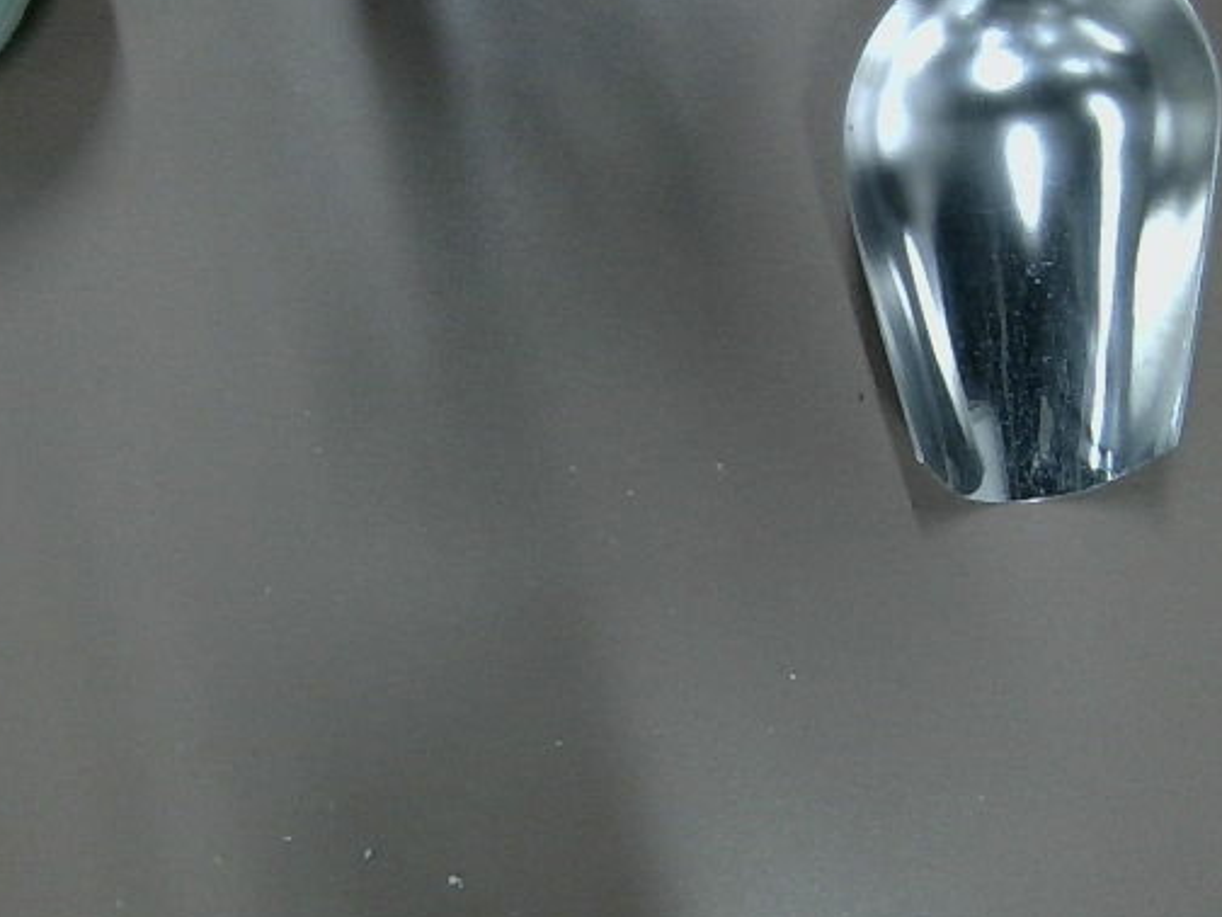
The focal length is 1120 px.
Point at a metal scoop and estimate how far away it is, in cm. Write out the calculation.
Pixel: (1036, 105)
Edges: (847, 163), (1208, 207)
Size in pixels = √((1208 - 847)² + (207 - 163)²) = 364 px
Actual size ≈ 9.3 cm
Distance = focal length · actual size / size in pixels = 1120 · 9.3 / 364 = 28.6 cm
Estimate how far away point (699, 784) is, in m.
0.320
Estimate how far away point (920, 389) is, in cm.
30.7
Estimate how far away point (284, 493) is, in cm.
33.8
